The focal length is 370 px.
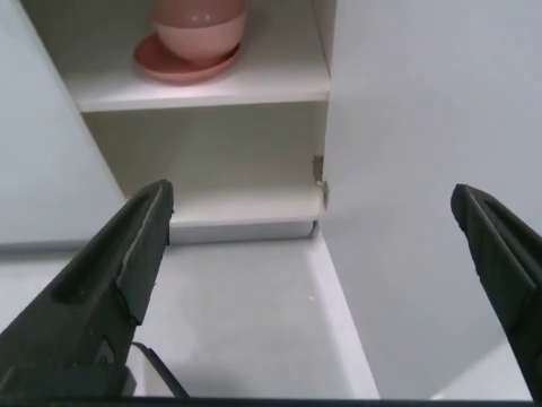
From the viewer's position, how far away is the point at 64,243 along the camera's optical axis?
2.684ft

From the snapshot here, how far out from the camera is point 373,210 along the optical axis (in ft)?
1.389

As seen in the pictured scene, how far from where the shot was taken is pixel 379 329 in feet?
1.545

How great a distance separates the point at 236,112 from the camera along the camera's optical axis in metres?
0.894

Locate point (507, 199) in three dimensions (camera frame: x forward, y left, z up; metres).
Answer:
(0.203, -0.135, 0.002)

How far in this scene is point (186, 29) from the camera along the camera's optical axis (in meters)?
0.493

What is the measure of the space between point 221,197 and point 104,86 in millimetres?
299

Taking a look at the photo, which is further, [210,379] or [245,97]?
[210,379]

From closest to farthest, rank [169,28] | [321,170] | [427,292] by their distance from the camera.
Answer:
[427,292], [169,28], [321,170]

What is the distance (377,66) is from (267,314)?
20.83 inches

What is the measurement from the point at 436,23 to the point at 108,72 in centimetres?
48.5

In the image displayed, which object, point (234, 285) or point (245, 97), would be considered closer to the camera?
point (245, 97)

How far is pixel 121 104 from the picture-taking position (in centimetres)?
52.6

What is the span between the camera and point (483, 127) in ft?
0.694

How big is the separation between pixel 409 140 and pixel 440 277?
117 millimetres

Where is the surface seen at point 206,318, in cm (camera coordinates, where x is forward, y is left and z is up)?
(72.8, 12.7, -22.5)

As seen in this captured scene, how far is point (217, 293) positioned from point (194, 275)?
67mm

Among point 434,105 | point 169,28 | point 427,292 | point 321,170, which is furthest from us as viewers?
point 321,170

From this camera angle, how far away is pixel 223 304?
2.442 feet

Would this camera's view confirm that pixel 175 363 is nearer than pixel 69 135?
No

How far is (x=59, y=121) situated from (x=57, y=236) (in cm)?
30.4

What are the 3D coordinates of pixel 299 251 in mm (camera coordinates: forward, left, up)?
(809, -64, -106)

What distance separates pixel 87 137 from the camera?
54.7 cm
